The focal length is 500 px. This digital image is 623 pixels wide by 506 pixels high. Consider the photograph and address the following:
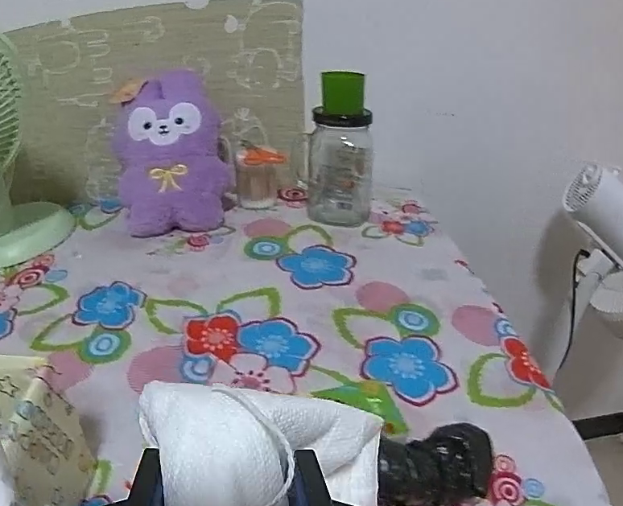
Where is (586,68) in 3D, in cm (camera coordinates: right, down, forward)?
(46.6, -32.3, 70.1)

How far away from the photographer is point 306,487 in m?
0.093

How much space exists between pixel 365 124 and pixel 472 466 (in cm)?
41.1

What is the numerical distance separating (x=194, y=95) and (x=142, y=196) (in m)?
0.155

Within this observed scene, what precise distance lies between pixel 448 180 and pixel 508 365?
0.429 meters

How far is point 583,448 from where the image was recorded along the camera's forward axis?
0.318 metres

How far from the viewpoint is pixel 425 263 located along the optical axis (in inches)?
21.48

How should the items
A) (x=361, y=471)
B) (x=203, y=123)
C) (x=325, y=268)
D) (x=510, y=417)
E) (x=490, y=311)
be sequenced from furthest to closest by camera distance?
(x=203, y=123), (x=325, y=268), (x=490, y=311), (x=510, y=417), (x=361, y=471)

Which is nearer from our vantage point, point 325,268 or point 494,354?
point 494,354

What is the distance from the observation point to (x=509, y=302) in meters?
0.900

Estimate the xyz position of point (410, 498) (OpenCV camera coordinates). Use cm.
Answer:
(5.9, 13.2, 24.7)

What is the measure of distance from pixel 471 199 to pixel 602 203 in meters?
0.225

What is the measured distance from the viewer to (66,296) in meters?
0.468

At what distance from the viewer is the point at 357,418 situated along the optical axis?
134 mm

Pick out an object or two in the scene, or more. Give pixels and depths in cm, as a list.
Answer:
- white cloth pouch (224, 474): 9.6 cm

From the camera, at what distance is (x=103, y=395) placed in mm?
346

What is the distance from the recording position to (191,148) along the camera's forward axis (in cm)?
58.2

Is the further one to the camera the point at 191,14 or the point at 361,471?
the point at 191,14
